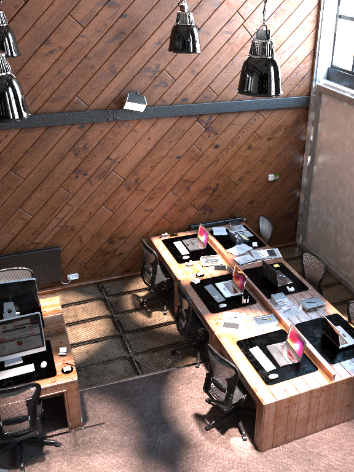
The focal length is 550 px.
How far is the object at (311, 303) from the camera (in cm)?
752.3
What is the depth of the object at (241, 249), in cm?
882.7
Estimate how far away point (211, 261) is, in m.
8.387
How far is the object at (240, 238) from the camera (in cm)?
907.3
